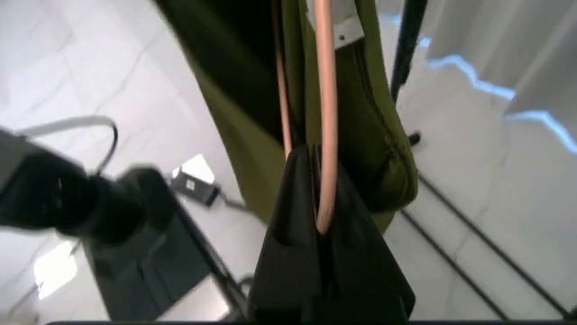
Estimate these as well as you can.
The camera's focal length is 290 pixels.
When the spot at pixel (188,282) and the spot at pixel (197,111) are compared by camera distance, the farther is the spot at pixel (197,111).
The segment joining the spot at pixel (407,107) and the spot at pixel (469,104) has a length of 0.24 metres.
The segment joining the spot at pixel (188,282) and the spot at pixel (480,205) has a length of 1.04 metres.
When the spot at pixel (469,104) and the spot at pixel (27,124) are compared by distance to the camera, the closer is the spot at pixel (469,104).
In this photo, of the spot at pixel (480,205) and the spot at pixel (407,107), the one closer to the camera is the spot at pixel (480,205).
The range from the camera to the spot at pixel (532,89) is 1.02 metres.
